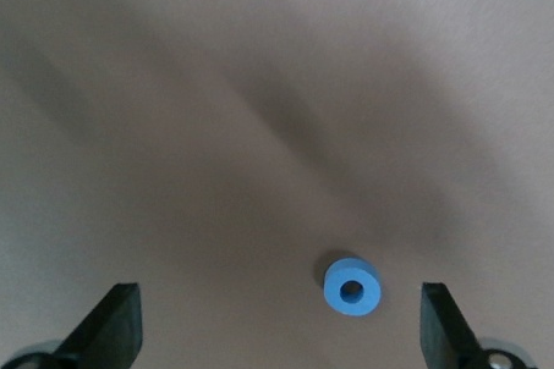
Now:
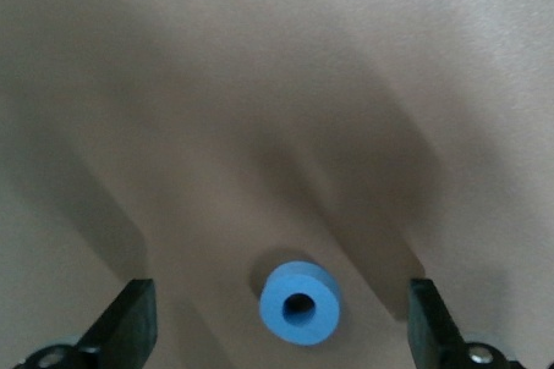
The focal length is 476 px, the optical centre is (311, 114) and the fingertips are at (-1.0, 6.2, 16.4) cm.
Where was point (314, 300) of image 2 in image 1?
[361, 284]
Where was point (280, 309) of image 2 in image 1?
[338, 293]
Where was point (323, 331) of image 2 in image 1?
[370, 305]
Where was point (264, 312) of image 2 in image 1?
[327, 295]
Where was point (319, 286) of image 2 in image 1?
[365, 274]
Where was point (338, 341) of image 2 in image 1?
[382, 310]
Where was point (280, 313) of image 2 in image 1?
[339, 295]
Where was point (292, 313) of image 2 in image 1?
[347, 294]
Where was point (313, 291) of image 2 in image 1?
[361, 278]
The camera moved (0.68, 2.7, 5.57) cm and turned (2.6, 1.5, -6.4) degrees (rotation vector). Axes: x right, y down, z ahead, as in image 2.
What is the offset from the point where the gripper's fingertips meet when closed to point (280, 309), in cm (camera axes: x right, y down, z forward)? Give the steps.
Same point in image 1: (338, 293)
Lens distortion: small
Without the rotation = (338, 293) rotated by (-2.6, -1.5, 6.4) degrees = (304, 319)
Disparity in x = 304 − 280 = 24 px
Pixels from centre = 304 − 311 = -7 px
Depth = (focal length × move right − pixels from centre × move ahead) ÷ disparity = (476 × 0.68 − (-7) × 5.57) ÷ 24 = (323.68 − (-38.99)) ÷ 24 = 362.67 ÷ 24 = 15.1 cm
Right of the camera = (x − centre x) × depth ÷ focal length = (280 − 311) × 15.1 ÷ 476 = -1.0 cm
Down from the camera = (y − centre y) × depth ÷ focal length = (309 − 114) × 15.1 ÷ 476 = 6.2 cm
Offset = (right, down, depth) − fingertips = (-1.0, 6.2, 15.1) − (-1.0, 6.2, 16.4) = (0.0, 0.0, -1.3) cm
If I closed now, would that point be between the fingertips? yes
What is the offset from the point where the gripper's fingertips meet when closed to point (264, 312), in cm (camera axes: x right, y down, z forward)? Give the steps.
Same point in image 1: (327, 295)
Lens distortion: small
Without the rotation = (327, 295) rotated by (-2.6, -1.5, 6.4) degrees = (293, 320)
Disparity in x = 293 − 264 = 29 px
Pixels from centre = 293 − 311 = -18 px
Depth = (focal length × move right − pixels from centre × move ahead) ÷ disparity = (476 × 0.68 − (-18) × 5.57) ÷ 29 = (323.68 − (-100.26)) ÷ 29 = 423.94 ÷ 29 = 14.6 cm
Right of the camera = (x − centre x) × depth ÷ focal length = (264 − 311) × 14.6 ÷ 476 = -1.4 cm
Down from the camera = (y − centre y) × depth ÷ focal length = (312 − 114) × 14.6 ÷ 476 = 6.1 cm
Offset = (right, down, depth) − fingertips = (-1.4, 6.1, 14.6) − (-1.0, 6.2, 16.4) = (-0.4, -0.1, -1.8) cm
If I closed now, would that point be between the fingertips? yes
